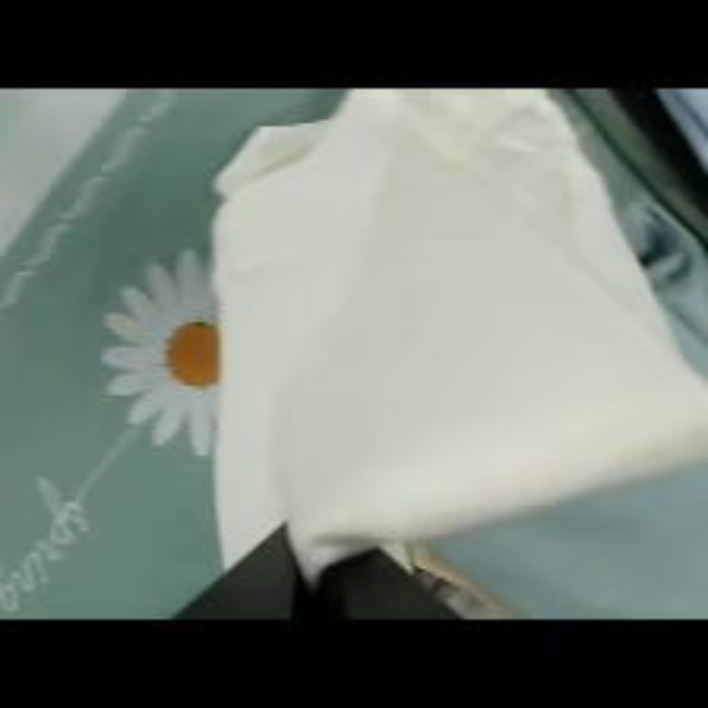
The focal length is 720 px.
**Question:** What's the length of the vector from the spot at pixel (118, 491) to the spot at pixel (118, 109)? Measure in mm. Write numbers in words.
**Answer:** two hundred thirty-nine millimetres

**Question:** camera to the spot at pixel (118, 491) distance pls
Measure in mm. Write numbers in words.
**Answer:** four hundred seventy-four millimetres

**Question:** Say whether the spot at pixel (52, 232) is located less than 300 millimetres from the camera that shot this. Return a boolean.
**Answer:** false

**Question:** How much distance separates the camera from the spot at pixel (118, 109)? Measure in mm. Write numbers in words.
**Answer:** four hundred thirty-six millimetres

